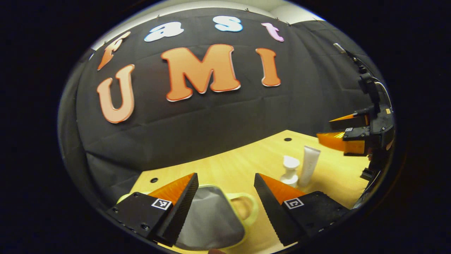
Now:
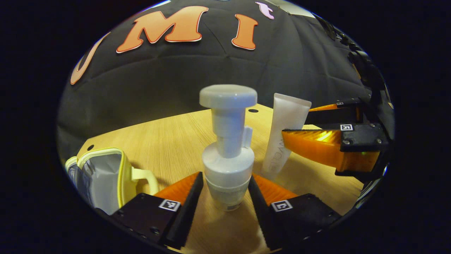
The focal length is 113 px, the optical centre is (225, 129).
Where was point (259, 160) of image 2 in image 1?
[296, 177]
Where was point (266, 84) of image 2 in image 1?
[294, 112]
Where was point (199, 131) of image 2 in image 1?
[252, 162]
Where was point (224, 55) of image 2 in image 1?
[259, 98]
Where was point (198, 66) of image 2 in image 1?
[242, 110]
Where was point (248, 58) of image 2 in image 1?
[277, 94]
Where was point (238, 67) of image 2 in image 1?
[270, 105]
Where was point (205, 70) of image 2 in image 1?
[248, 112]
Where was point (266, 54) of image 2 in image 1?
[289, 86]
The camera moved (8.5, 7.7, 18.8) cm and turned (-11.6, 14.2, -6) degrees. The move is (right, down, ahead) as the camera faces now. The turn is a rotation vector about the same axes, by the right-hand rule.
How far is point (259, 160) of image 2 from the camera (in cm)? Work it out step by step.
Match in image 1: (296, 177)
Lens distortion: too large to triangulate
Depth by eye ≈ 28.1 cm
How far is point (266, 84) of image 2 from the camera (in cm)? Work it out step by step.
Match in image 1: (294, 112)
Lens distortion: too large to triangulate
Depth by eye ≈ 69.0 cm
